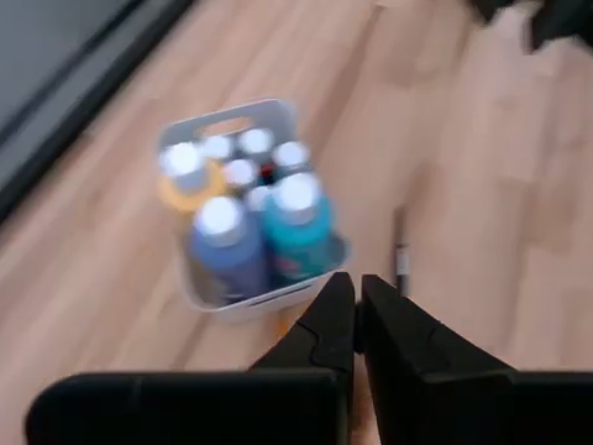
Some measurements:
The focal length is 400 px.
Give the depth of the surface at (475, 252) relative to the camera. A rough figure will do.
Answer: 41 cm.
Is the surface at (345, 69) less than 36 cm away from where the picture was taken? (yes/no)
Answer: No.
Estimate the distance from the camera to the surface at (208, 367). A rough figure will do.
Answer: 37 cm.
